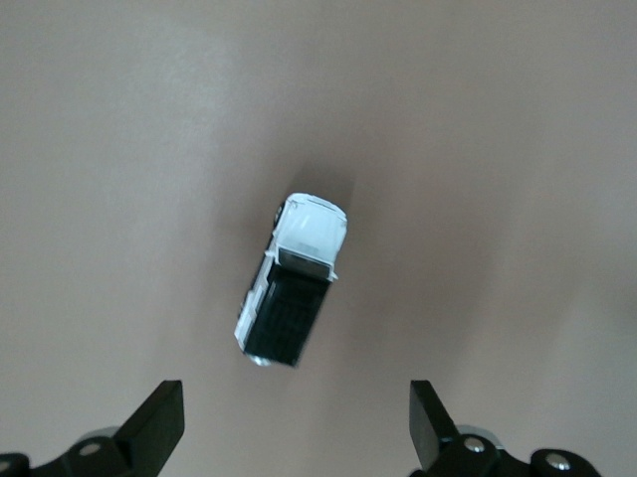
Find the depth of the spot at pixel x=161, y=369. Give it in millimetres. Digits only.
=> 307
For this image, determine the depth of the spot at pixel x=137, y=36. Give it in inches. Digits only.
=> 10.1
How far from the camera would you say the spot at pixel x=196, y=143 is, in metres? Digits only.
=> 0.278
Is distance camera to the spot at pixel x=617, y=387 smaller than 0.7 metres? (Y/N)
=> Y.
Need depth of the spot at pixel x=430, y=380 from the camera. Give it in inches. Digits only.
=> 14.2
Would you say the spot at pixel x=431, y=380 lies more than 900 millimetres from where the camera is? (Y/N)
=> N.
